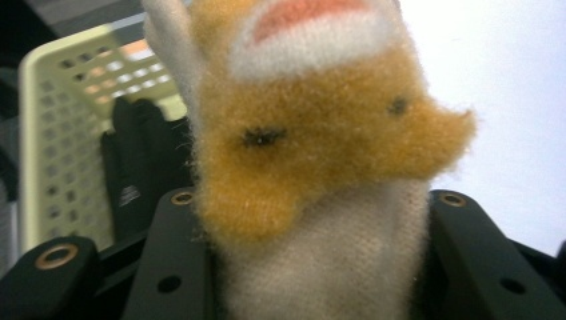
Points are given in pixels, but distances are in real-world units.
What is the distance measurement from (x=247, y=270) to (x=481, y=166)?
0.859 feet

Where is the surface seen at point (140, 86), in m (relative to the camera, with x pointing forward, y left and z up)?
(0.271, 0.134, 0.070)

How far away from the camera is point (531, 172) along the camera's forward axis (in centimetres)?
24.7

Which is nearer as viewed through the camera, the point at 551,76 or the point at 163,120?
the point at 163,120

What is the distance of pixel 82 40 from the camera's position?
8.80 inches

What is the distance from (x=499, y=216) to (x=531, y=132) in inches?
3.57

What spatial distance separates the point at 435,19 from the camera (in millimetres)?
316

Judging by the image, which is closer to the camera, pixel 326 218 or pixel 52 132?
pixel 326 218

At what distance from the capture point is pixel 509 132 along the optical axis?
0.859 feet

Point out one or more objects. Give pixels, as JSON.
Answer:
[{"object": "fuzzy sock", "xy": [314, 166]}]

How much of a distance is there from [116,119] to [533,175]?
1.198 ft

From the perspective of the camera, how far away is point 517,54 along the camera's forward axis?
29.4cm

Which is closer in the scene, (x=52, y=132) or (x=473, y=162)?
(x=52, y=132)

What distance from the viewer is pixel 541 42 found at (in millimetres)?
299

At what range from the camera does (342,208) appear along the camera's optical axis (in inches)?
2.42

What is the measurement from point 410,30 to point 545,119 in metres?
0.15

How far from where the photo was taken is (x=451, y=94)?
0.28 meters

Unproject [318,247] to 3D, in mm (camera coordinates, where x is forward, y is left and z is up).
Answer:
(62, -8, -19)
